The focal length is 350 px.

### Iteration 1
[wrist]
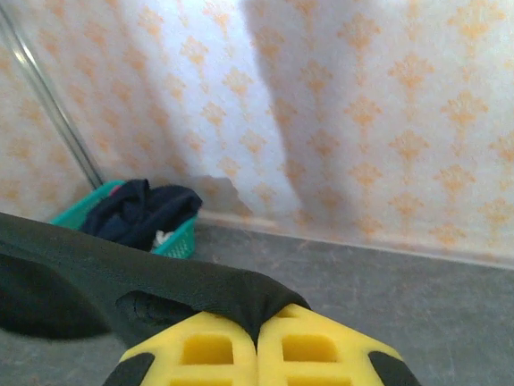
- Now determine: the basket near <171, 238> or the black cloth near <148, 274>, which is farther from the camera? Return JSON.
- {"result": "basket"}

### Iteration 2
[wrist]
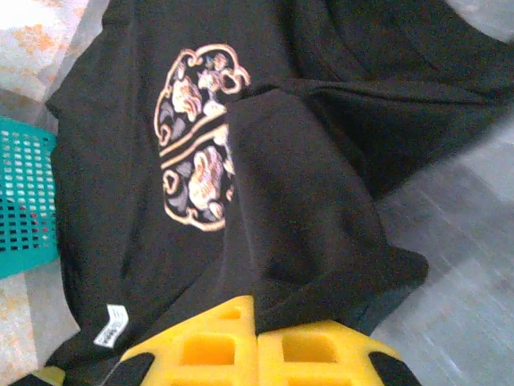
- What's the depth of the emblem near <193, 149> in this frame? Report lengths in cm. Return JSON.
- {"result_cm": 29.8}
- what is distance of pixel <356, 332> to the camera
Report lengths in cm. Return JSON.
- {"result_cm": 7.1}

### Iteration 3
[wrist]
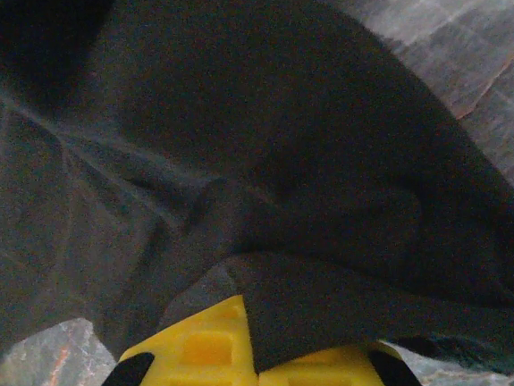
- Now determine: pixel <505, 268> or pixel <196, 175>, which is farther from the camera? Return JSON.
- {"result": "pixel <196, 175>"}
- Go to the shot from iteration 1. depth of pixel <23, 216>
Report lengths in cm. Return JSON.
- {"result_cm": 80.7}
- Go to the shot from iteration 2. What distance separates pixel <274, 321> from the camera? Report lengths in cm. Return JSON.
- {"result_cm": 7.5}
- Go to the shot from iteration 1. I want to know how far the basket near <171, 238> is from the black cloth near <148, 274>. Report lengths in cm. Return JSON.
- {"result_cm": 60.5}
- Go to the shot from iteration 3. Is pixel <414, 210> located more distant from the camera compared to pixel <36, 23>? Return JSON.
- {"result": false}
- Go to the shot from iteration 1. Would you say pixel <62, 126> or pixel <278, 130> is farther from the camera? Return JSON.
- {"result": "pixel <62, 126>"}
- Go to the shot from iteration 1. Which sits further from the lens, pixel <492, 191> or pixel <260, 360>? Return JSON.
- {"result": "pixel <492, 191>"}
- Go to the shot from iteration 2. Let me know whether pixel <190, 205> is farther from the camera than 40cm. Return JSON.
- {"result": false}
